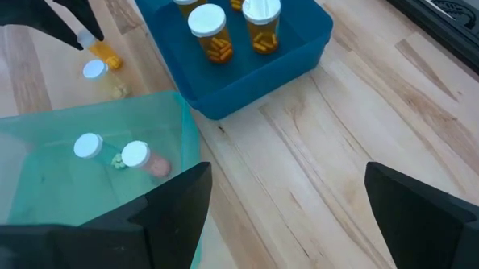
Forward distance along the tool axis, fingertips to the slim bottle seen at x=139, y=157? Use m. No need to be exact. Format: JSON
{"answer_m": 0.13}
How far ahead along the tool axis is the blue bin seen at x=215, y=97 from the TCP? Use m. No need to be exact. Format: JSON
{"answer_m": 0.17}
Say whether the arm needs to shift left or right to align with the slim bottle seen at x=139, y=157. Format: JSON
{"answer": "left"}
